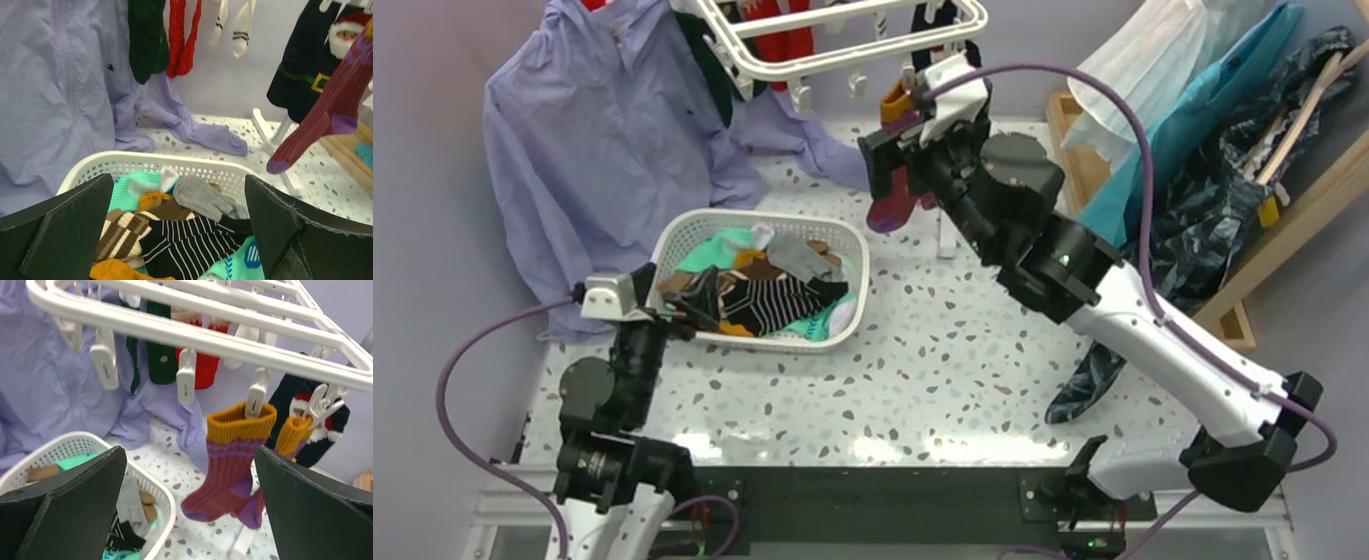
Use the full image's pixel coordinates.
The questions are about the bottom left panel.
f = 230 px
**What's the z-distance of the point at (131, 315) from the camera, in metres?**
0.166 m

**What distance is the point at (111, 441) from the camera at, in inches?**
25.8 in

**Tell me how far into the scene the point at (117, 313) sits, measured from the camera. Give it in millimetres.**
165 mm

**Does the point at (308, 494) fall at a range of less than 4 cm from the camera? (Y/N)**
N

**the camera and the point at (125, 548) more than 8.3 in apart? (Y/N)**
Y

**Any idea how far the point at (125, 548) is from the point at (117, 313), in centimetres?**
44.1 cm

